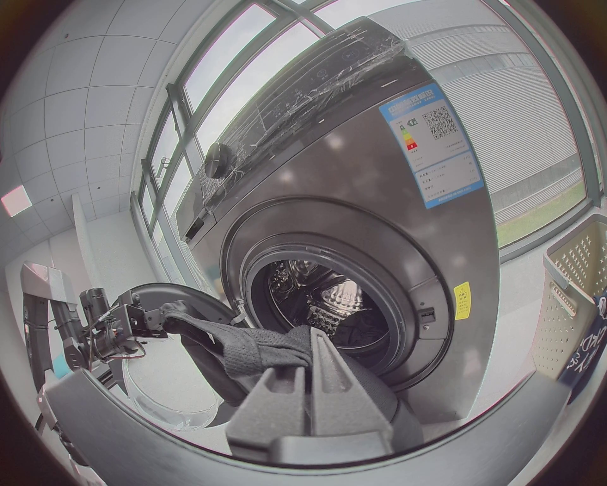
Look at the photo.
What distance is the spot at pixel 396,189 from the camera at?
0.142 m.
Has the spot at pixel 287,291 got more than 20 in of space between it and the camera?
Yes.
